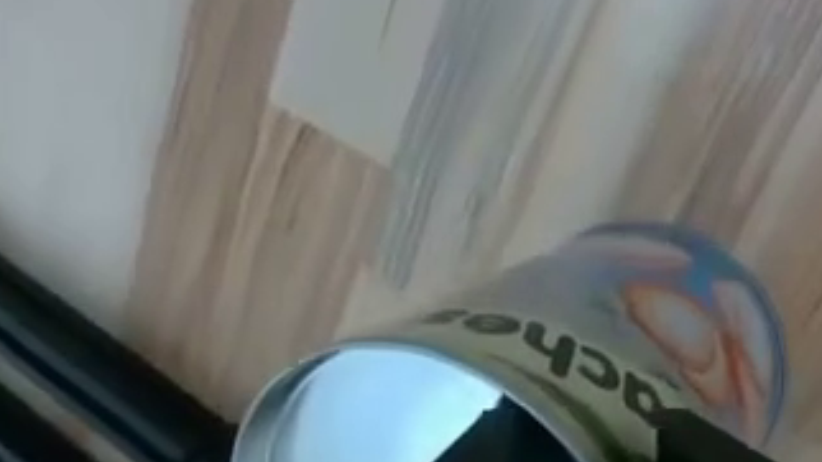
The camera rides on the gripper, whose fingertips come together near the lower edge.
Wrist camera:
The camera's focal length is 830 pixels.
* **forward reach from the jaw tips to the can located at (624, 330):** 3 centimetres.
